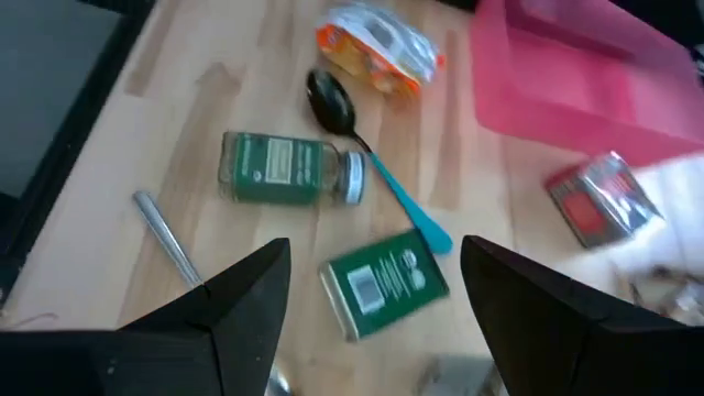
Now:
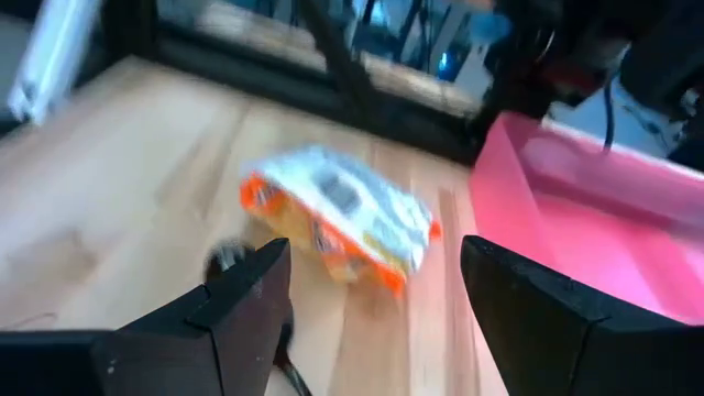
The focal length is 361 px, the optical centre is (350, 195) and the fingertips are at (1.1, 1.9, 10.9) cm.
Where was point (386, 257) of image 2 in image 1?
[410, 74]
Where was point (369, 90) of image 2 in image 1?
out of view
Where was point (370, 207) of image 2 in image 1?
[399, 43]
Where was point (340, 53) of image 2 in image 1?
out of view
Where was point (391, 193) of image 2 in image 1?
[411, 34]
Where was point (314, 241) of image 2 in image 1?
[364, 66]
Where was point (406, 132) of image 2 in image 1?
out of view
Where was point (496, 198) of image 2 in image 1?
[487, 36]
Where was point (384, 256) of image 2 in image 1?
[409, 74]
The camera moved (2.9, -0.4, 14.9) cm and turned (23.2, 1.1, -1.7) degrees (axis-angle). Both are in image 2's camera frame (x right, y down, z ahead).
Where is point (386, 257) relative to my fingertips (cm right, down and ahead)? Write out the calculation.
Same point in image 1: (410, 74)
Lens distortion: small
Without the rotation = (410, 74) rotated by (-23.2, -1.1, 1.7) degrees = (401, 226)
Parallax in y = 226 - 257 = -31 px
Pixels from centre = 226 - 195 = 31 px
Depth = (focal length × move down - pixels from centre × move ahead) / parallax = (361 × (-0.4) - 31 × 14.9) / (-31) = (-144.4 - 461.9) / (-31) = -606.3 / (-31) = 19.6 cm
Right of the camera = (x - centre x) × depth / focal length = (386 - 350) × 19.6 / 361 = 2.0 cm
Down from the camera = (y - centre y) × depth / focal length = (257 - 195) × 19.6 / 361 = 3.4 cm
Offset = (right, down, depth) - fingertips = (2.0, 3.4, 19.6) - (1.1, 1.9, 10.9) = (0.9, 1.5, 8.7) cm
Would the fingertips close on that exact spot? no
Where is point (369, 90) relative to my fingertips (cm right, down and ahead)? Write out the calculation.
Same point in image 1: out of view, so can't triangulate
Depth ≈ 32.2 cm
Right of the camera = (x - centre x) × depth / focal length = (369 - 350) × 32.2 / 361 = 1.7 cm
Down from the camera = (y - centre y) × depth / focal length = (90 - 195) × 32.2 / 361 = -9.4 cm
Offset = (right, down, depth) - fingertips = (1.7, -9.4, 32.2) - (1.1, 1.9, 10.9) = (0.6, -11.3, 21.3) cm
Would the fingertips close on that exact spot? no
